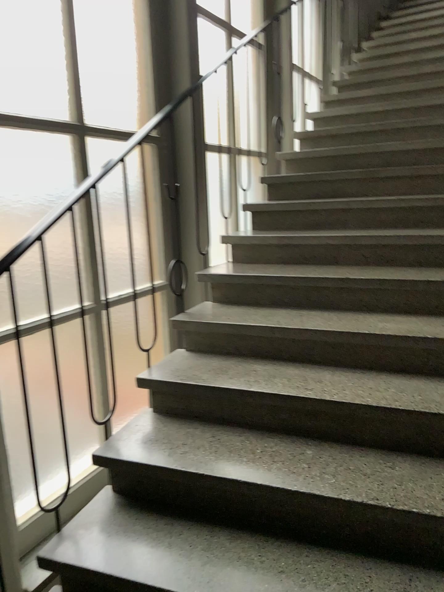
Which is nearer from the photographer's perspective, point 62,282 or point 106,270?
point 62,282

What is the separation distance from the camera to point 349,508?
4.67 feet

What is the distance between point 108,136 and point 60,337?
1026 millimetres

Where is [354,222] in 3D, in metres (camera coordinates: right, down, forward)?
(0.75, -0.38, 2.80)

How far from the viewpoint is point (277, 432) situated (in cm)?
179

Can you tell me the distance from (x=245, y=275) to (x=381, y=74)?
306 centimetres

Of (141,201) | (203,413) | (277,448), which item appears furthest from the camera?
(141,201)

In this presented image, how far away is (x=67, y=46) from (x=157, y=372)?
1.50 metres

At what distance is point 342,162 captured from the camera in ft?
10.5

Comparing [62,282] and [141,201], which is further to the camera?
[141,201]

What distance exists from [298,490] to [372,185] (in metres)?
2.05

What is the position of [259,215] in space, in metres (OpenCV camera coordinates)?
(0.24, -0.47, 3.13)

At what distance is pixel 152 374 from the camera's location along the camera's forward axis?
202 cm

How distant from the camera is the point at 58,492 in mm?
2121

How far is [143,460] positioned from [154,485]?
0.32ft

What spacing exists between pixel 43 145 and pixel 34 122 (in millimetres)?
121

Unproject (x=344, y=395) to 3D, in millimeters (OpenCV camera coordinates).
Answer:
(427, 366, 1702)

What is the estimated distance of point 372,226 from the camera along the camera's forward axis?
8.95 ft

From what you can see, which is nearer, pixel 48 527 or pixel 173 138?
pixel 48 527

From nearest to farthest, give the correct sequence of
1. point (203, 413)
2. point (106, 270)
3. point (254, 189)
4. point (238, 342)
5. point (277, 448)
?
point (277, 448) < point (203, 413) < point (238, 342) < point (106, 270) < point (254, 189)

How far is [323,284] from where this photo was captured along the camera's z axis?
2.27 metres

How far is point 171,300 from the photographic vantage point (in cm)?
302

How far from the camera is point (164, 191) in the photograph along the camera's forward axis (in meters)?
2.78
